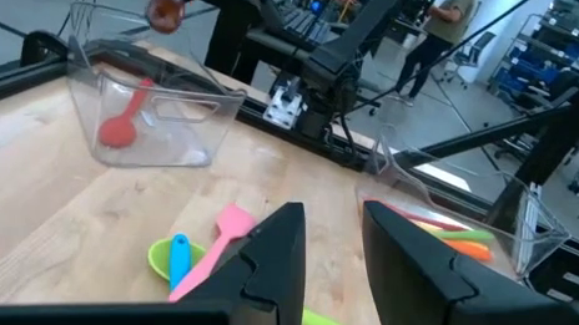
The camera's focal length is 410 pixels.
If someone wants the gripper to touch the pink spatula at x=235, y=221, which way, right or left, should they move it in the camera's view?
Left.
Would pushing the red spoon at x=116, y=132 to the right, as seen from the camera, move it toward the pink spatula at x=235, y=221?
Yes.
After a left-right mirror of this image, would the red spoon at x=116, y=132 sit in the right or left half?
Right.
